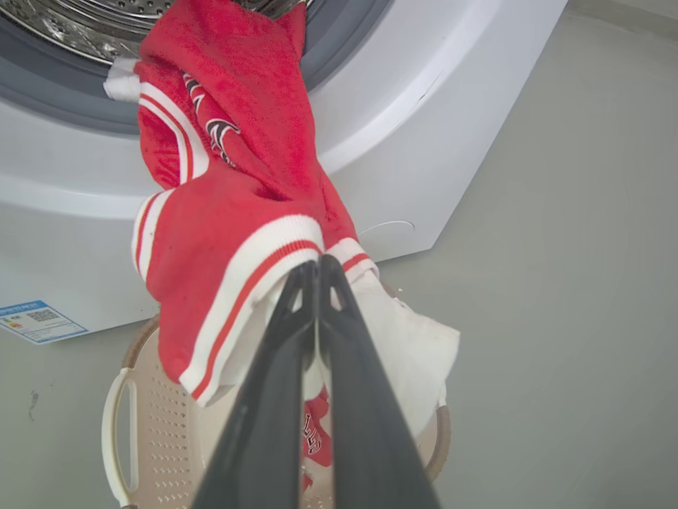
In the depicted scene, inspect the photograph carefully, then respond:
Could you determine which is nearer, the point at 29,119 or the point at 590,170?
the point at 29,119

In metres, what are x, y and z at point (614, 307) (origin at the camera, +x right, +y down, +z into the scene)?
(0.453, 0.088, 0.578)

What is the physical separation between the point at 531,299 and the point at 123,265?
595mm

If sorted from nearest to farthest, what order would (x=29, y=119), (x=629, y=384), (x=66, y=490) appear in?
(x=29, y=119) < (x=66, y=490) < (x=629, y=384)

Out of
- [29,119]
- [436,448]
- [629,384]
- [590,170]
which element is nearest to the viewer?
[29,119]

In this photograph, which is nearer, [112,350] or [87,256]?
[87,256]

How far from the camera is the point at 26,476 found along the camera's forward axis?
396mm

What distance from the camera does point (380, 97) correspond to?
1.011ft

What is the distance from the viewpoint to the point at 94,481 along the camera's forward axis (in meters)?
0.40

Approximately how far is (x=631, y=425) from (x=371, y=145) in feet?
1.73

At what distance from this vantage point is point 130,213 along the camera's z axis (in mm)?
309

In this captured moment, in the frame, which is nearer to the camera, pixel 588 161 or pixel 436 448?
pixel 436 448

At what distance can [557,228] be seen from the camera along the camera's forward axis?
0.67 m

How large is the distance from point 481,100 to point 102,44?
349 millimetres

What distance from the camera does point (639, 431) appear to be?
0.48 m

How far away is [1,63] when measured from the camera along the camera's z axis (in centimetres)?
19.6

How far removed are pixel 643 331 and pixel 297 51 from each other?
658mm

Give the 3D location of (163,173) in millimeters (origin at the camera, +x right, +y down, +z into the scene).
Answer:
(-112, -52, 215)

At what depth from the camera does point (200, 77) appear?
7.63 inches

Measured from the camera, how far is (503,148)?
0.77m

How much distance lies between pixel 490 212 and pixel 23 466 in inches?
32.13

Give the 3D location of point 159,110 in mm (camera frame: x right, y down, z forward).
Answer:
(-115, -92, 214)

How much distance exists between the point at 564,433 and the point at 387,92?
49.7 cm
